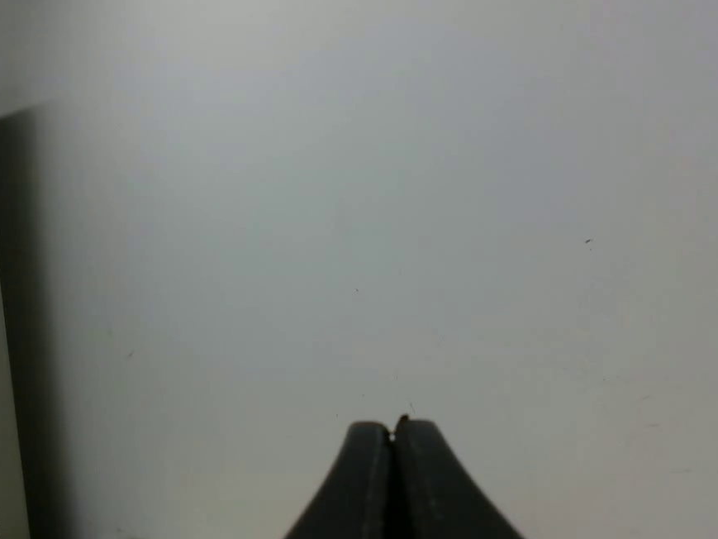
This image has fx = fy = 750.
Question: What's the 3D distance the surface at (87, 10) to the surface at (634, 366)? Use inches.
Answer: around 31.2 inches

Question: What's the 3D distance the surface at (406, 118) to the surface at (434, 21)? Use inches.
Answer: around 3.6 inches

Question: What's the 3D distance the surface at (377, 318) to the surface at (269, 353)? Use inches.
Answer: around 6.4 inches

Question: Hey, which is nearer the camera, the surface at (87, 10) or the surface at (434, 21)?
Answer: the surface at (434, 21)

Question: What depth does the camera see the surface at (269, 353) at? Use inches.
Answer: around 34.4 inches

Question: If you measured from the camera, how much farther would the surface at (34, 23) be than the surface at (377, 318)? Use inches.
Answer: around 10.6 inches

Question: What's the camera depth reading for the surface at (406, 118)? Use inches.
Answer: around 28.4 inches

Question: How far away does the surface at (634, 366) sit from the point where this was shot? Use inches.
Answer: around 24.9 inches

